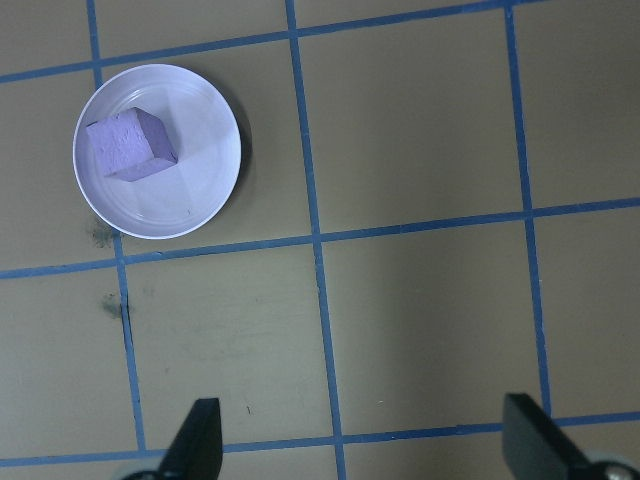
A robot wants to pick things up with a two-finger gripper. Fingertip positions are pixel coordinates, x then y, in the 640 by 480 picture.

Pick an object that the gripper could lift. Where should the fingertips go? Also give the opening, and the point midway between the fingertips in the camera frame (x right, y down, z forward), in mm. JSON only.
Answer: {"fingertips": [[124, 108], [144, 186]], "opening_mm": 90, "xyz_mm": [-216, -101, 520]}

